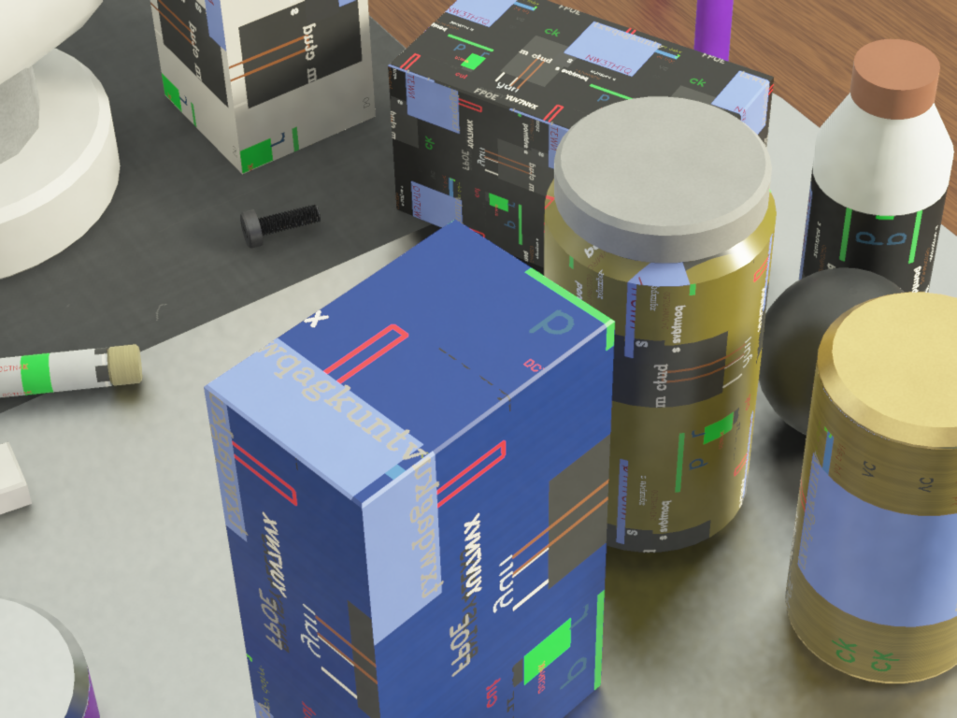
Question: Depth estimate for pixel (304, 105), please. Round it.
Answer: Roughly 88 centimetres

Question: what is distance of the box seen at (422, 494) to the camera
Round it.
Answer: Roughly 54 centimetres

Question: I need to know which is nearer the camera, pixel (519, 711) or the bolt seen at (275, 222).
Answer: Pixel (519, 711)

Question: Work out how far the jar seen at (675, 299) is from the camera's viewpoint. Round it.
Answer: Roughly 63 centimetres

Question: How far does pixel (521, 198) lie from the point of view of this shot? Round it.
Answer: Roughly 81 centimetres

Question: Which one is less deep in the scene, the bottle seen at (881, 171) or pixel (954, 209)?
Answer: The bottle seen at (881, 171)

